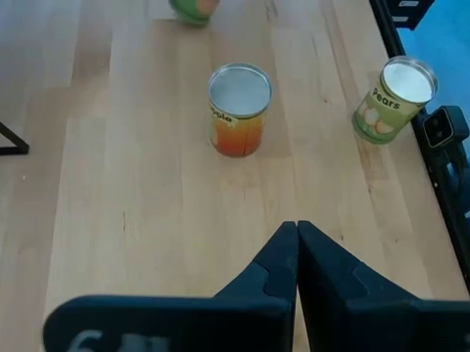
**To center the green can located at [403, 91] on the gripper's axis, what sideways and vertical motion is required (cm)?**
14.7 to the right; 2.7 up

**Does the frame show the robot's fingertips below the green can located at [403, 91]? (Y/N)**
Y

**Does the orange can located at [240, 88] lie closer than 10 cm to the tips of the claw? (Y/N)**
N

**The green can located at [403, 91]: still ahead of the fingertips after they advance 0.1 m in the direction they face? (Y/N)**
Y

